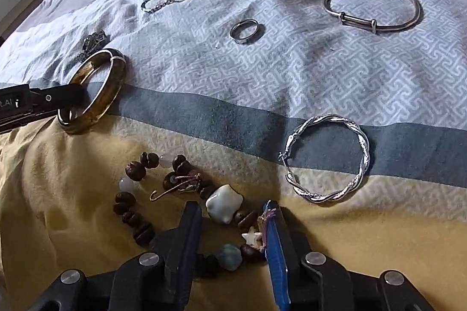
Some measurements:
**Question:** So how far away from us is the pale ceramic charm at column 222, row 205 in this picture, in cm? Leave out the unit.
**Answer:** 10.7

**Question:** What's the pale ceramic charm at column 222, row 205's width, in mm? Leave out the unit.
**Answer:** 15

